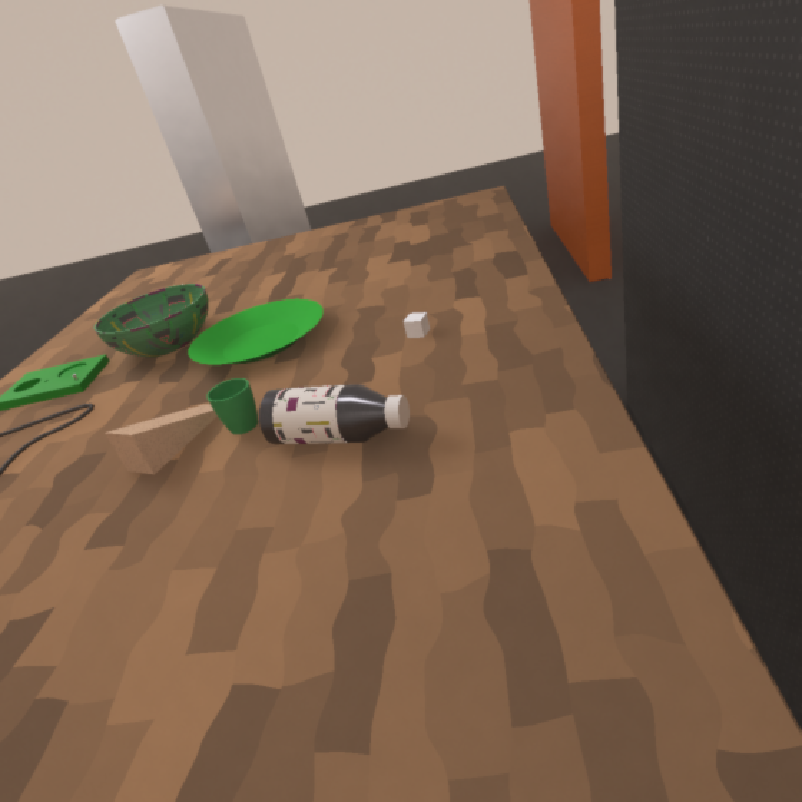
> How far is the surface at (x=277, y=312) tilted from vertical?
64 deg.
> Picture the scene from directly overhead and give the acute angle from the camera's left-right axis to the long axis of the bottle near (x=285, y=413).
16 deg.
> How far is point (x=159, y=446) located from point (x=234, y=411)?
8 centimetres.
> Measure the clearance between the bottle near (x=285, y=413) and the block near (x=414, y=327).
18 centimetres.
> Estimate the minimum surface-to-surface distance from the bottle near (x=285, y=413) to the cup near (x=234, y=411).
4 centimetres.
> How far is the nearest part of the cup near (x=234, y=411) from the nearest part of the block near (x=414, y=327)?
21 centimetres.
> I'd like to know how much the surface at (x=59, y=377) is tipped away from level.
6 deg.
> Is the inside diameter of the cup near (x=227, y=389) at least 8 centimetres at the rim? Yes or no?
No.
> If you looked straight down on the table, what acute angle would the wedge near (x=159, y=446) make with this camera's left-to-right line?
66 deg.
